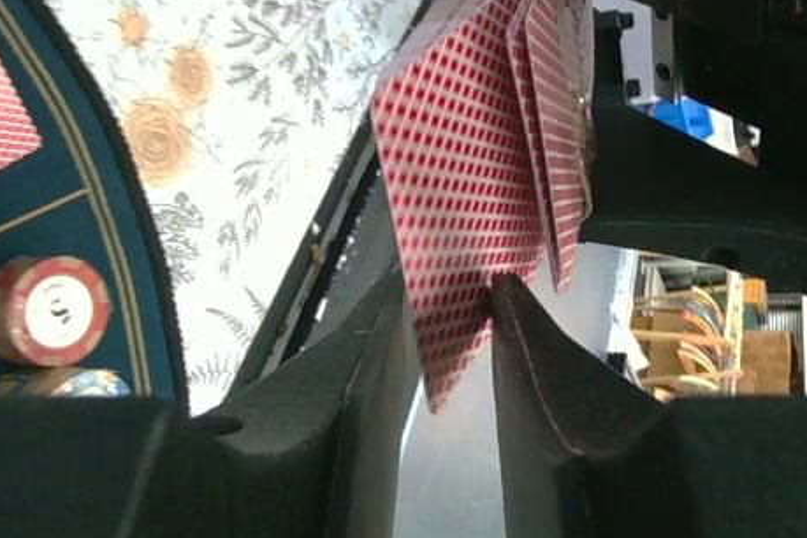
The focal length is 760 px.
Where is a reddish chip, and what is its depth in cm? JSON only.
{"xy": [41, 303], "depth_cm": 26.8}
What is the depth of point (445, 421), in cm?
55.9
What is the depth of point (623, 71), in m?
0.530
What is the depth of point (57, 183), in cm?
29.6
